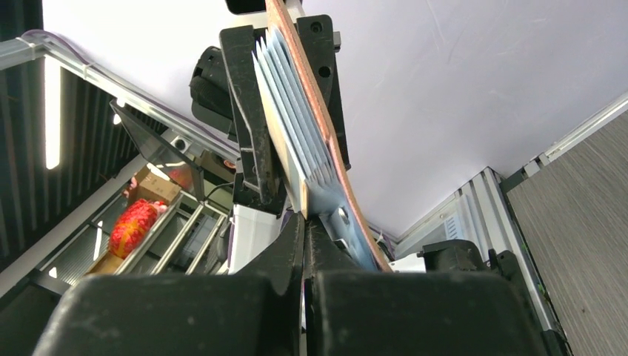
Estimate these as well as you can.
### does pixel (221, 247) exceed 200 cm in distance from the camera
no

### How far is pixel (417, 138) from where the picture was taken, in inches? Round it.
25 in

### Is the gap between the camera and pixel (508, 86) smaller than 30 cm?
no

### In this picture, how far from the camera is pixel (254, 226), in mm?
366 mm

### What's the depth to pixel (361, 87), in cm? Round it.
60 cm

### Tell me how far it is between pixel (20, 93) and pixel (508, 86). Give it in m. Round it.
3.17 m

